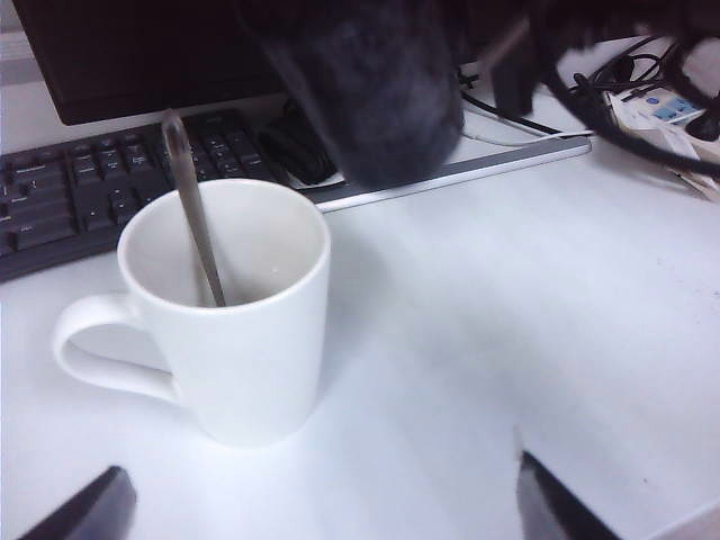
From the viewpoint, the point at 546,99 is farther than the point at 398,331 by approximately 9.5 in.
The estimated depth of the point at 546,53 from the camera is 5.8 in.
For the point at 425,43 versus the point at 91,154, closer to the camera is the point at 425,43.
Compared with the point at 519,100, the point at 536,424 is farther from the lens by 5.9 in.
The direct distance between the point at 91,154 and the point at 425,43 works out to 13.0 in.
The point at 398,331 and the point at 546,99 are 15.1 in apart.
